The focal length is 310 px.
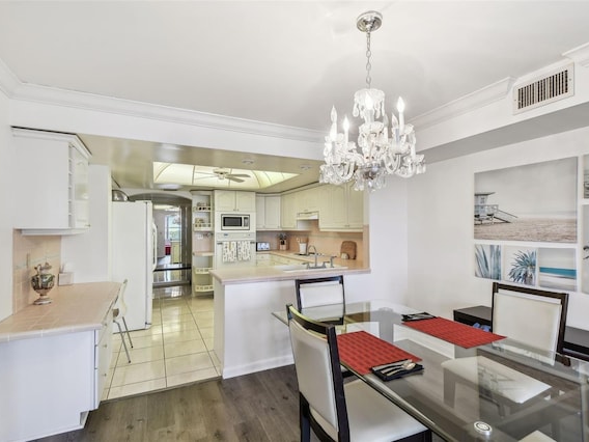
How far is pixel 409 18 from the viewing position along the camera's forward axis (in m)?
1.52

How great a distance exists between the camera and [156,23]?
5.31 feet

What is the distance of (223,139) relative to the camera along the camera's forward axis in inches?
117

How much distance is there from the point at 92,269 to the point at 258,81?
9.63 ft

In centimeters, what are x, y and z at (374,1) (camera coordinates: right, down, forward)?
(37, -101, 142)

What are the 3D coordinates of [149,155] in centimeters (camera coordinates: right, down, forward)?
(-144, -66, 316)

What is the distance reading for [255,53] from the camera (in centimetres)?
187

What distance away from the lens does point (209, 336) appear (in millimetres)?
4188

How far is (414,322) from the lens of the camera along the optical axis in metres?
2.20

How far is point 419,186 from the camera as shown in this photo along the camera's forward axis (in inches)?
149

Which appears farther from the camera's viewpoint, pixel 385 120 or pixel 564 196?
pixel 564 196

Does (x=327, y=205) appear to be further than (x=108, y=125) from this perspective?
Yes

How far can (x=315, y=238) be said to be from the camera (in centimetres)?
624

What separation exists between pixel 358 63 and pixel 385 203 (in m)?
2.22

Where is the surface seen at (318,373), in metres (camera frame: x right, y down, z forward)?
(0.11, 0.68, 1.39)

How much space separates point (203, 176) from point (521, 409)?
5.22 m

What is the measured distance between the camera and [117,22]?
63.8 inches

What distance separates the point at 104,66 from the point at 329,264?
3.24 m

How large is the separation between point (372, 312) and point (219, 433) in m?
1.43

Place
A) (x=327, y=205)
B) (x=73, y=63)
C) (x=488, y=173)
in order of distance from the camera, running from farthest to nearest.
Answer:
1. (x=327, y=205)
2. (x=488, y=173)
3. (x=73, y=63)

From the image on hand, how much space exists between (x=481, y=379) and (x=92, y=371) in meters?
2.51

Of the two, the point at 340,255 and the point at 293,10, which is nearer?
the point at 293,10

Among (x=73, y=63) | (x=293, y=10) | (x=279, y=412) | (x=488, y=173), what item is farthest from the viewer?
(x=488, y=173)
